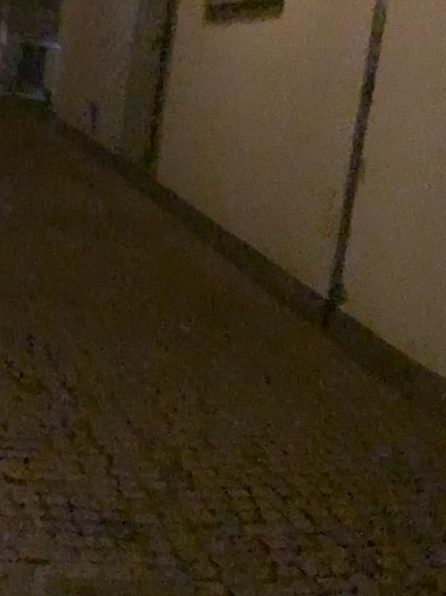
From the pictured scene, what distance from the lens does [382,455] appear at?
480 cm

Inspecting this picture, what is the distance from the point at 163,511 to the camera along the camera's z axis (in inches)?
160

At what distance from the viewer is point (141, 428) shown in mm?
4813

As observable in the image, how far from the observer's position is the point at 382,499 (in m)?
4.37

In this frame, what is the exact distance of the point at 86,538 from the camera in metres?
3.77
